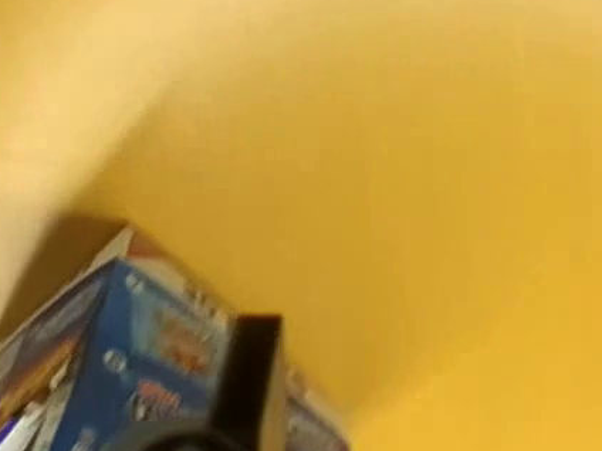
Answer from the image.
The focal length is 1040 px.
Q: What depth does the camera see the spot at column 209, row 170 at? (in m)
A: 0.738 metres.
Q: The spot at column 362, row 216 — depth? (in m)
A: 0.750 metres.
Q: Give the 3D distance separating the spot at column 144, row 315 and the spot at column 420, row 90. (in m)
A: 0.237 metres.
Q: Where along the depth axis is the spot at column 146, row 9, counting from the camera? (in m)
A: 0.683 metres.
